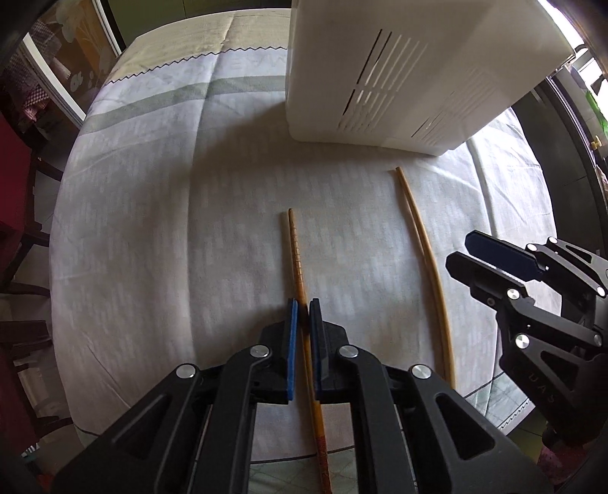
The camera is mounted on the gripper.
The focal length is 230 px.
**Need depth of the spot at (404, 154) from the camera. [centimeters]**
15.8 centimeters

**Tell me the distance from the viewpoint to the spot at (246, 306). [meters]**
0.128 meters

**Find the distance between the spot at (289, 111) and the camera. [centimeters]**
11.9 centimeters

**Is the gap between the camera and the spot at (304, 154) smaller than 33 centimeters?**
yes

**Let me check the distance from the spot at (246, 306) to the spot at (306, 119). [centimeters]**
11.5 centimeters

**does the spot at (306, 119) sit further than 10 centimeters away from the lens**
yes

